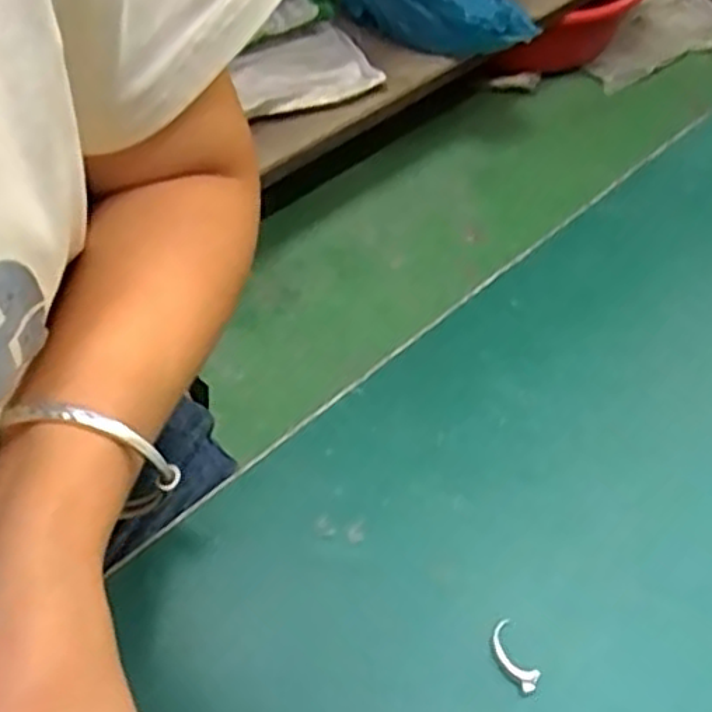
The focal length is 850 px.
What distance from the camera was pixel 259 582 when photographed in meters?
0.303

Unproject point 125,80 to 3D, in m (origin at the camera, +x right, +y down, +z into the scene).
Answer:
(-0.075, -0.090, 0.276)

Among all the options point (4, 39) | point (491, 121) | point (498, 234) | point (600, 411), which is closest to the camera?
point (4, 39)

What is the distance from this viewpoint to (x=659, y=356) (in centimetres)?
37.6

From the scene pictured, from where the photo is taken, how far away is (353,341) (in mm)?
1293

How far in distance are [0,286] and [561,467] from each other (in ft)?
0.718

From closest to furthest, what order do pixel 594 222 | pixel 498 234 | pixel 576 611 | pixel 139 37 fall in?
pixel 139 37
pixel 576 611
pixel 594 222
pixel 498 234

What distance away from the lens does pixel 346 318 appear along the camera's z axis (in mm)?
1318

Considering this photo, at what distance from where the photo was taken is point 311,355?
126.5 centimetres

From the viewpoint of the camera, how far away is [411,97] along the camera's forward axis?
1.296 metres

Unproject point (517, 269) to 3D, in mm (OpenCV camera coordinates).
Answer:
(76, -41, 403)

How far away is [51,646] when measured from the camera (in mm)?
206

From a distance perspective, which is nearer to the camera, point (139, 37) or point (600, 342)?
point (139, 37)

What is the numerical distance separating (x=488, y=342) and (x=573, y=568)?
0.104 metres

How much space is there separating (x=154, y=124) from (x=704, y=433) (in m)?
0.247

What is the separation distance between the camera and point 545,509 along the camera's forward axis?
33.1 centimetres

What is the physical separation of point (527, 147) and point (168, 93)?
1340 mm

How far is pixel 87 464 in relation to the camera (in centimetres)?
24.8

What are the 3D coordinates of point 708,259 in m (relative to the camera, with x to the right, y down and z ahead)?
(0.170, -0.046, 0.416)

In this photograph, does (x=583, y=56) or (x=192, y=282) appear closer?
(x=192, y=282)

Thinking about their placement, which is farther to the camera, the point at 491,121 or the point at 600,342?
the point at 491,121

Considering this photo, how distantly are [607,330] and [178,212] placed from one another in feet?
0.635

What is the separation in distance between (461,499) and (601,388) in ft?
0.266
